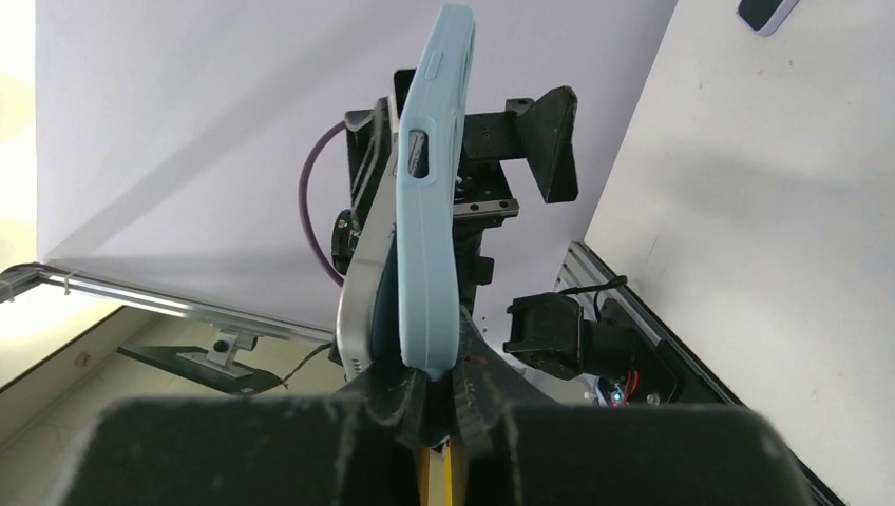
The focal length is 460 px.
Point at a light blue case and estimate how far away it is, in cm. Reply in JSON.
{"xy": [433, 116], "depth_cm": 11.4}
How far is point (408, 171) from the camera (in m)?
0.106
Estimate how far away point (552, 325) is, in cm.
50.5
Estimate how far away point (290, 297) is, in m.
0.839
